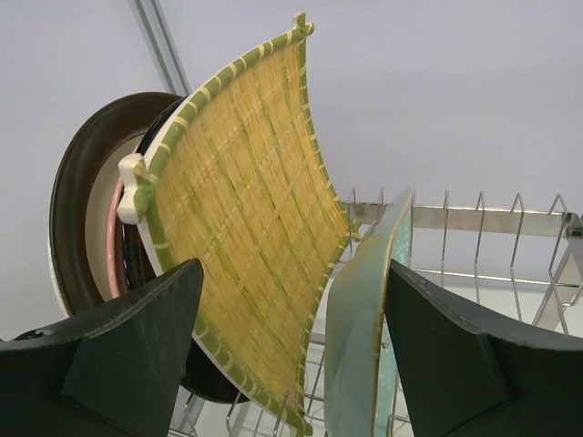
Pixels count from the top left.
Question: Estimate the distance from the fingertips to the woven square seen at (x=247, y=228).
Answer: about 3.0in

